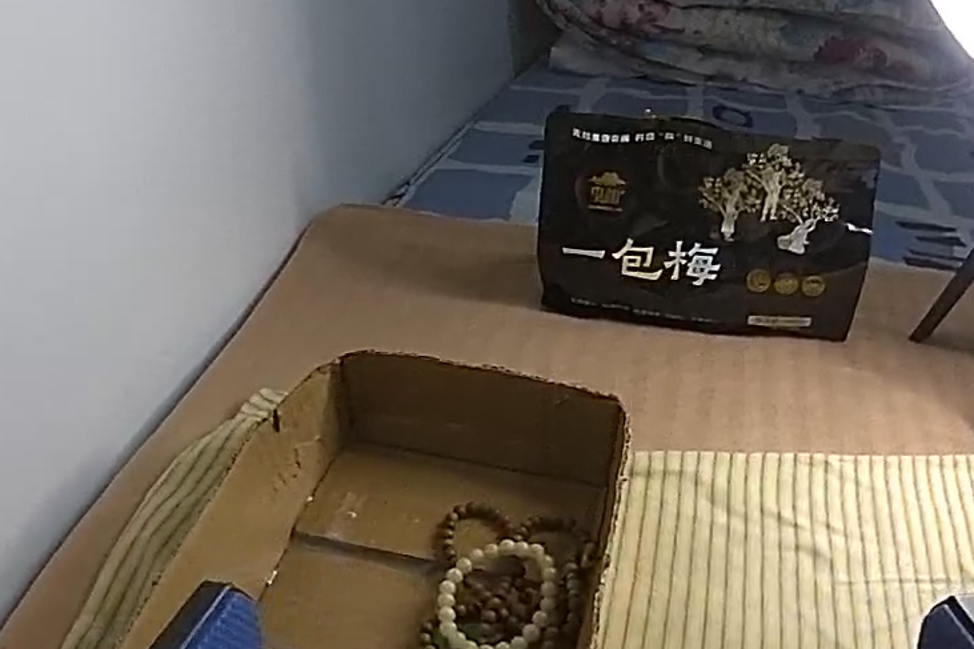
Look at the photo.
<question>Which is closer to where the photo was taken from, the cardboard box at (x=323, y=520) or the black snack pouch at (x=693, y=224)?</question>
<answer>cardboard box</answer>
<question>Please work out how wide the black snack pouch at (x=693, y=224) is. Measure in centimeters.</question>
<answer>14.3</answer>
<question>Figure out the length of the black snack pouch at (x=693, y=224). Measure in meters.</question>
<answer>0.231</answer>
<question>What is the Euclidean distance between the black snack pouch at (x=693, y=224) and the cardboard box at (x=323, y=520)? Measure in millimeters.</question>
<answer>316</answer>
